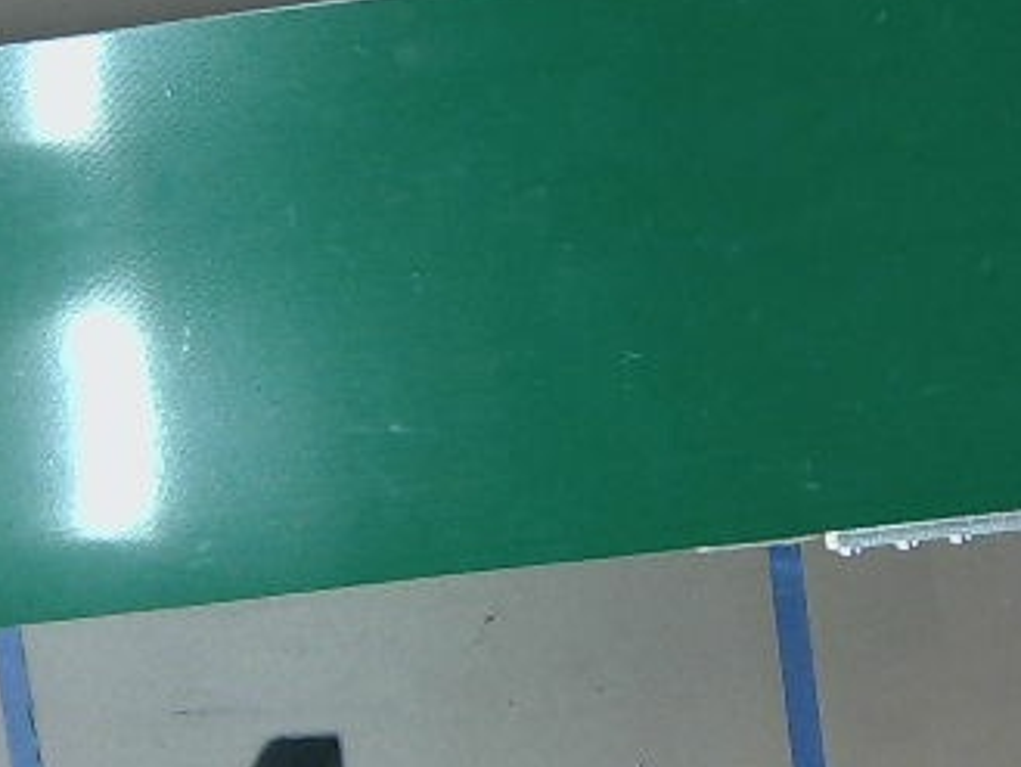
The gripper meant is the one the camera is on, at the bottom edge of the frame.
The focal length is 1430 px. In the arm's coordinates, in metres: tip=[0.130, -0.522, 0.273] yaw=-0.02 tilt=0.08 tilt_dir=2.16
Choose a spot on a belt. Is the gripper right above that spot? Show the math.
Belt: at (380, 321)
Where the gripper would land: (755, 438)
Offset right in the picture ~ -0.095 m
Offset up in the picture ~ 0.031 m
Picture right, in the arm's axes = (cos(yaw), sin(yaw)) = (cos(-0.02), sin(-0.02)) = (1.000, -0.020)
Picture up, in the arm's axes = (-sin(yaw), cos(yaw)) = (0.020, 1.000)
Move = offset right * picture right + offset up * picture up = -0.095 * (1.000, -0.020) + 0.031 * (0.020, 1.000) = (-0.094, 0.033) m
Goal = tip + move = (0.130, -0.522) + (-0.094, 0.033) = (0.036, -0.489) m
Distance to move = sqrt((-0.094)**2 + 0.033**2) = 0.100 m
Lined up (within 0.02 m)? 0.100 >= 0.02, so no
